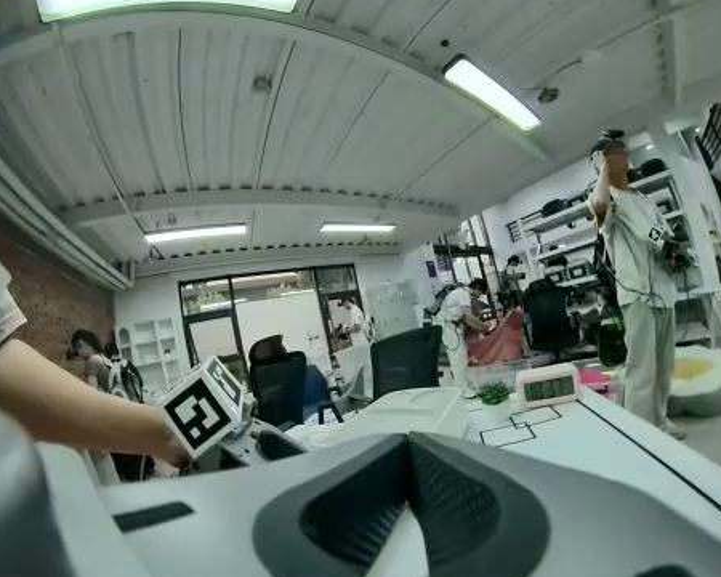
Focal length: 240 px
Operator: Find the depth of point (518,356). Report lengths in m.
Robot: 2.226 meters
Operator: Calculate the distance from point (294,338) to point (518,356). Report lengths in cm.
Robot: 355.7 centimeters
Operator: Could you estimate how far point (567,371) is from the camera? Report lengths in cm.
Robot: 35.9 centimeters
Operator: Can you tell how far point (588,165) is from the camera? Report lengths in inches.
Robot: 121.6 inches
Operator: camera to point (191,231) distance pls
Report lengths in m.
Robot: 2.529 meters
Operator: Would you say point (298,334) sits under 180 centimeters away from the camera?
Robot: no
